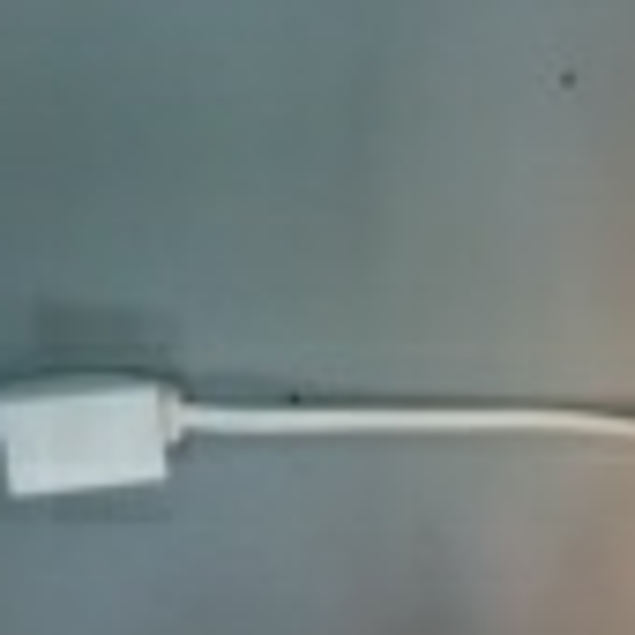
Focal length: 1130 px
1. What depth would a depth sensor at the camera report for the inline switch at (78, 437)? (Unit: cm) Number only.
32
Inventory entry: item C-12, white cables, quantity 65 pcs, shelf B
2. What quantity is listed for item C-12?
65 pcs
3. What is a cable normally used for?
carrying power or data
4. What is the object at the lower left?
a white rectangular block
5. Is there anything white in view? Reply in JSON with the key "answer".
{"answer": "yes"}
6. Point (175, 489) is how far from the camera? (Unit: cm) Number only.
36
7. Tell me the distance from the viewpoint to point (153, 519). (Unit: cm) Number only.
36
